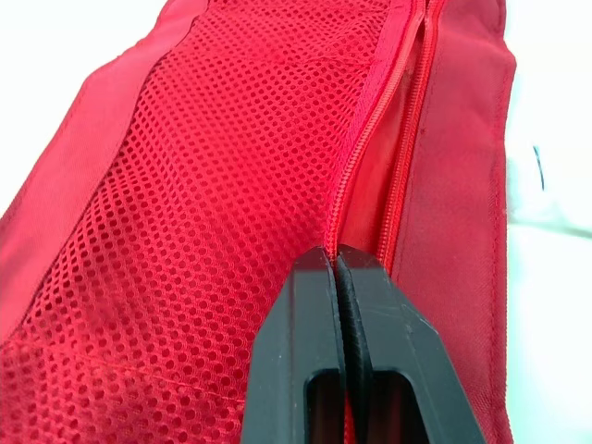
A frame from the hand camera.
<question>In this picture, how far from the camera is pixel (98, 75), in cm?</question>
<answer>I'd say 17.3 centimeters.</answer>
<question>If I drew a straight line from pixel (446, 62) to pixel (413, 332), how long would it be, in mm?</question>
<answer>Roughly 131 millimeters.</answer>
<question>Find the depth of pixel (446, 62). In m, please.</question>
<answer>0.151 meters or so.</answer>
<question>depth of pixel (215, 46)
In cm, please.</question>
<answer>Somewhere near 17.0 centimeters.</answer>
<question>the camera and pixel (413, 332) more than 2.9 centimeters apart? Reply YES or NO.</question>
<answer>YES</answer>
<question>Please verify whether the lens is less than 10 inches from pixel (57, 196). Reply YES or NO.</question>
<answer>YES</answer>
